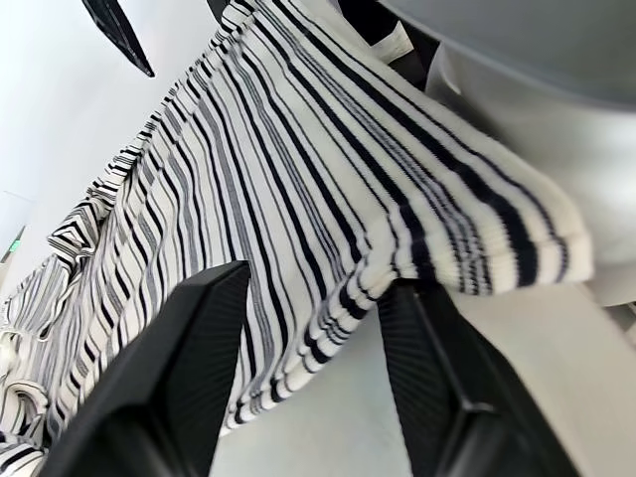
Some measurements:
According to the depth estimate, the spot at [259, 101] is 20.8cm from the camera.
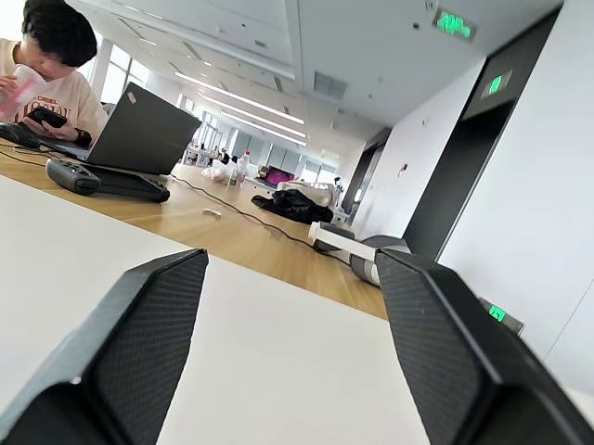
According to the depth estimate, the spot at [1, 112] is 79.8cm from the camera.
